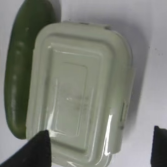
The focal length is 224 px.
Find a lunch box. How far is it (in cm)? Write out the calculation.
Location: (78, 95)
Edges: (29, 92), (129, 103)
Apparent size = √((129 − 29)² + (103 − 92)²) = 101 px
True size ≈ 10.7 cm
Distance = focal length × true size ÷ apparent size = 224 × 10.7 ÷ 101 = 23.7 cm
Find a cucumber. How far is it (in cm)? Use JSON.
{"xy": [22, 65], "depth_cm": 25.9}
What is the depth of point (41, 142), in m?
0.10
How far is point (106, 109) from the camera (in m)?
0.21
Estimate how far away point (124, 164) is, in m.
0.27
